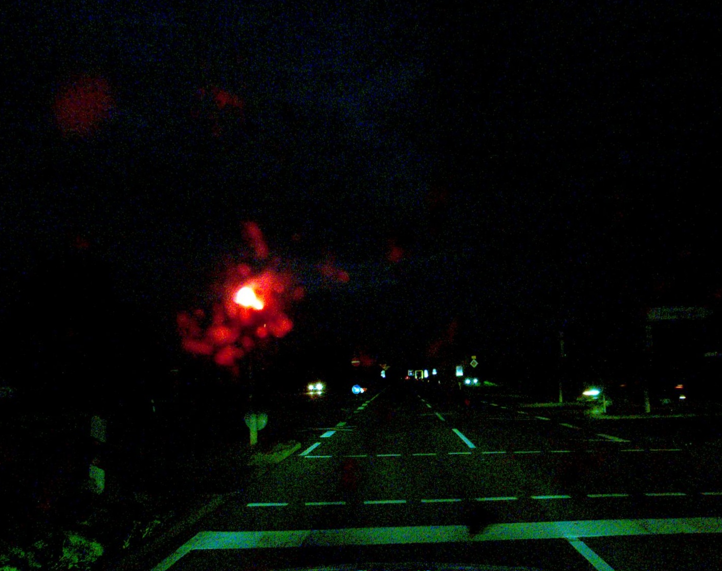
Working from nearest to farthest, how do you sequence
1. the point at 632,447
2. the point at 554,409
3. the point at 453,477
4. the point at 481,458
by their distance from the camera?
1. the point at 453,477
2. the point at 481,458
3. the point at 632,447
4. the point at 554,409

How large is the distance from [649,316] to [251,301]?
46.1 ft

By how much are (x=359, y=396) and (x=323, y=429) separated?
2217 centimetres

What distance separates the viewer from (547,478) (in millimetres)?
6731

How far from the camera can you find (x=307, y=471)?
7.88m

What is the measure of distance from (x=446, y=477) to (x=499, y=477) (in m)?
0.79

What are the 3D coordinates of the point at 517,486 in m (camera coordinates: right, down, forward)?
(2.14, 2.70, 6.36)

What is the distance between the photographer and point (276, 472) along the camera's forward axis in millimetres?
7909

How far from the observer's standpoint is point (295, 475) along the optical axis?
7598mm

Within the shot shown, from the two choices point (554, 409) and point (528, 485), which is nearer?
point (528, 485)

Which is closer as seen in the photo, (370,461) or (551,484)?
(551,484)

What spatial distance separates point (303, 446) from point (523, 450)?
480 centimetres

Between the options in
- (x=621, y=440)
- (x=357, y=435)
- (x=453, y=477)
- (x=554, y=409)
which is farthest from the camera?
(x=554, y=409)

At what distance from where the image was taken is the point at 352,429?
14.6 m

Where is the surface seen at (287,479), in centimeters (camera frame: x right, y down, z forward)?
(-114, 290, 725)

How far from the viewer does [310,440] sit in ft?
39.4

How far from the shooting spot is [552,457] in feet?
28.1

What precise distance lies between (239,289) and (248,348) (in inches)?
49.8

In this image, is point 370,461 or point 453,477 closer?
point 453,477

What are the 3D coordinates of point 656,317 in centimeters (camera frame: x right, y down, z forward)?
(1044, 109, 1711)

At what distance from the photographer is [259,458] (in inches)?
357

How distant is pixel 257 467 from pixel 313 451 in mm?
1830

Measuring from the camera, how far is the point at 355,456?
9.39 meters
